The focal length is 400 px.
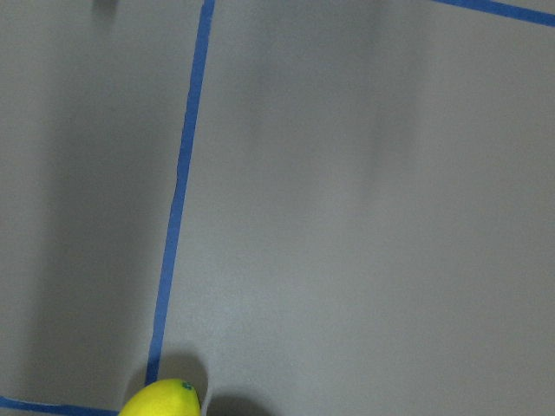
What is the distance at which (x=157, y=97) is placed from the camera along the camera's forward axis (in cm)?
32.3

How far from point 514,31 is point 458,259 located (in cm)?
19.9

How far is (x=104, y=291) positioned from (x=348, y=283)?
0.675 ft

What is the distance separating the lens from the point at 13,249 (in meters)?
0.33

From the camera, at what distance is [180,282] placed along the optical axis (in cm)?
33.8

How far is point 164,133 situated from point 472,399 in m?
0.36

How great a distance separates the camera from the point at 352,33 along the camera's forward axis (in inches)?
12.92

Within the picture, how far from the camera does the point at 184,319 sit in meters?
0.34

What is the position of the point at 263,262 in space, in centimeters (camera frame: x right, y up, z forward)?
(-1.3, -4.7, 34.0)

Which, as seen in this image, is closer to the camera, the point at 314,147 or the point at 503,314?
the point at 314,147

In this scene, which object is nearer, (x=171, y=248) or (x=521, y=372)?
(x=171, y=248)

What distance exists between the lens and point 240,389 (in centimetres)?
34.8

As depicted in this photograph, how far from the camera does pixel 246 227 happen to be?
337 mm

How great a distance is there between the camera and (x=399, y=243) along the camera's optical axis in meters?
0.35

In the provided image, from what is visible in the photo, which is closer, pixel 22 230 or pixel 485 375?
pixel 22 230

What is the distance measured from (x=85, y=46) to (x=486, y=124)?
33.6cm

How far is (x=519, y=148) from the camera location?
34.4 cm

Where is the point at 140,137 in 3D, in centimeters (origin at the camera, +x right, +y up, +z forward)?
(-11.2, 5.6, 32.5)

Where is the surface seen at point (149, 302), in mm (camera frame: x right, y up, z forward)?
(-109, -81, 338)

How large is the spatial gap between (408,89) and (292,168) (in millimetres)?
117

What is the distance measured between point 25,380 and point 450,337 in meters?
0.37
